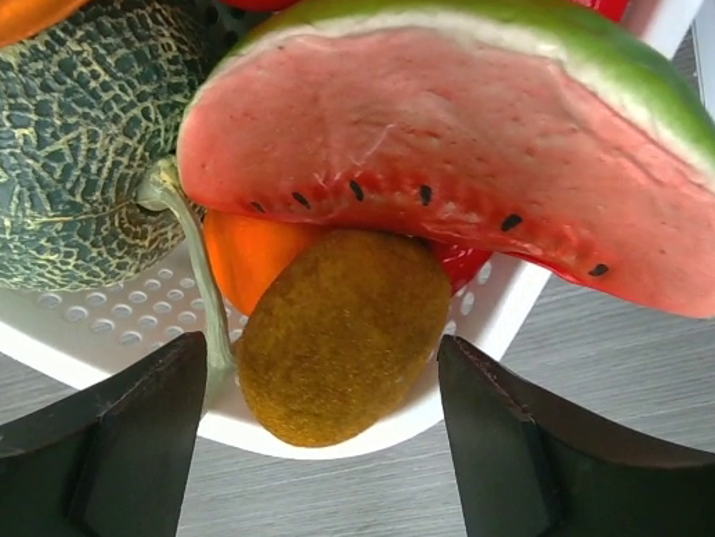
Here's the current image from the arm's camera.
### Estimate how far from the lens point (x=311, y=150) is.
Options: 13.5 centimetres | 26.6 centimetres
13.5 centimetres

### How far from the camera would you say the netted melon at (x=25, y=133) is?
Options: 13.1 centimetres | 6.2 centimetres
13.1 centimetres

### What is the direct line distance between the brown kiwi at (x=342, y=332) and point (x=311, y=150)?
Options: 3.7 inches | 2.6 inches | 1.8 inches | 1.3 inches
1.8 inches

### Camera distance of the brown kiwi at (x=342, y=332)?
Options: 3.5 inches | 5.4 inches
5.4 inches

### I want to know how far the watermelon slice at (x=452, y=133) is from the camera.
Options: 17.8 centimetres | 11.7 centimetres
11.7 centimetres

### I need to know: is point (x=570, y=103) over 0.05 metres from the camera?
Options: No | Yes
Yes

